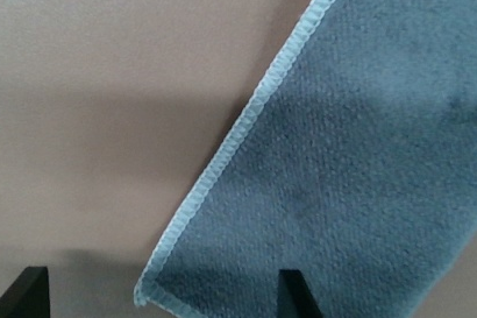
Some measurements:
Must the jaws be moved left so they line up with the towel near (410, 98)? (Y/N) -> N
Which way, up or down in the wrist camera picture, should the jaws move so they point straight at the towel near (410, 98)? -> up
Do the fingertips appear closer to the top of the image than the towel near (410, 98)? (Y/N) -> N
